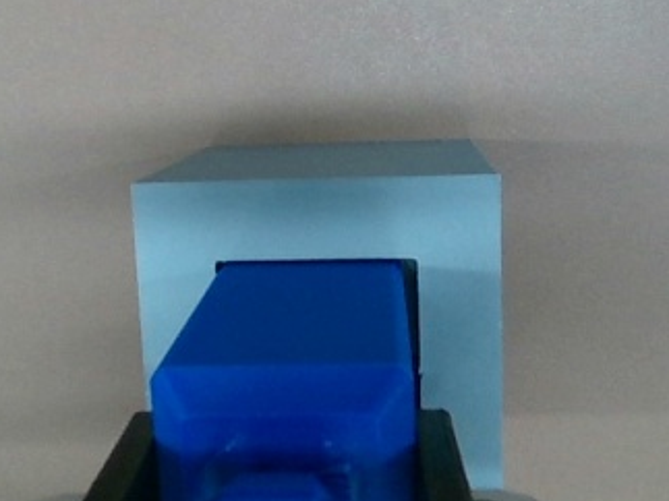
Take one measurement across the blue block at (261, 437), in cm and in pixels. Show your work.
Actual span ~ 4.5 cm
Edges: (156, 437), (413, 437)
Span in pixels = 413 - 156 = 257 px
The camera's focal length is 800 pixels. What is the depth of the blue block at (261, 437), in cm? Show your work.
Distance = focal length * actual span / span in pixels = 800 * 4.5 / 257 = 14.0 cm
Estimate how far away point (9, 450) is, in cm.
29.3
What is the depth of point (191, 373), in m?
0.14
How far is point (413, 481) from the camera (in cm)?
14.0
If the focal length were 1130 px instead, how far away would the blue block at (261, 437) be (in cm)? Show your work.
Distance = focal length * actual span / span in pixels = 1130 * 4.5 / 257 = 19.8 cm
